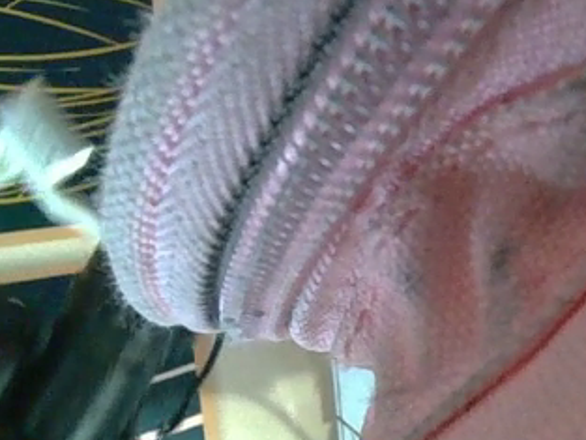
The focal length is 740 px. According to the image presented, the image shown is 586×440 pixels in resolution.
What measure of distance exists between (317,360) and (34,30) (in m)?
0.40

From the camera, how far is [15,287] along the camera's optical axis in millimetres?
665

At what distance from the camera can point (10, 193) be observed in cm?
65.4

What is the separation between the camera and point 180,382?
0.72 meters

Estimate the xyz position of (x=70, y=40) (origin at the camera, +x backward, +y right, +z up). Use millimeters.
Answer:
(-653, -182, 149)

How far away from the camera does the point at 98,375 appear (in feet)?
1.18

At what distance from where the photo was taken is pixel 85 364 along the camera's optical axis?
0.36 meters

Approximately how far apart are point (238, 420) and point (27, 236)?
26.4cm

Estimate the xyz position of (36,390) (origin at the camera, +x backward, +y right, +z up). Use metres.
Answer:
(-0.363, -0.119, -0.080)

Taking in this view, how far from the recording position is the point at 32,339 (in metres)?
0.36

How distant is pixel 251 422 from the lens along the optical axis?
75.0 cm

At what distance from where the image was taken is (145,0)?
26.27 inches

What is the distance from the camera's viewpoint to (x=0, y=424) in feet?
1.18

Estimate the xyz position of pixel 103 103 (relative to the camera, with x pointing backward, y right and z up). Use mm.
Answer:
(-668, -159, 99)

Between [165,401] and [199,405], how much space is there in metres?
0.03
